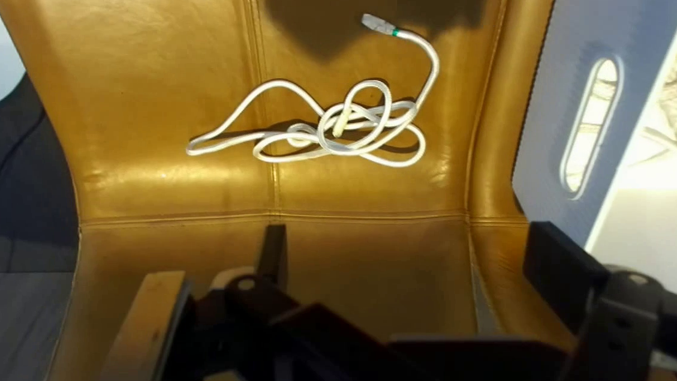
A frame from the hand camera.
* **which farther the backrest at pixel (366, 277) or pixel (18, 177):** Pixel (18, 177)
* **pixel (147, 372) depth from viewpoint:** 3 in
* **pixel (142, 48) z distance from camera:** 16 in
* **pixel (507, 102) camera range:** 16 in
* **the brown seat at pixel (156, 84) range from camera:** 16 in
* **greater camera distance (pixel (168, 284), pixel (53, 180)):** Pixel (53, 180)
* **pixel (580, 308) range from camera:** 5 in
